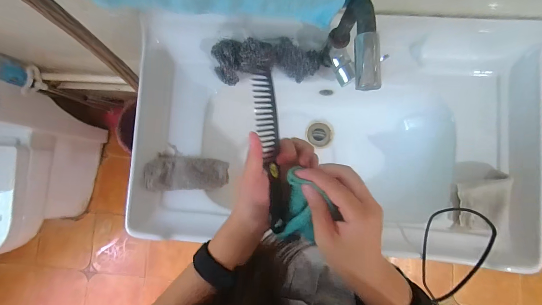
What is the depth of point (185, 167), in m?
0.54
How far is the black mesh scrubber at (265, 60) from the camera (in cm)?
53.6
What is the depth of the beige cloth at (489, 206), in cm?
51.0
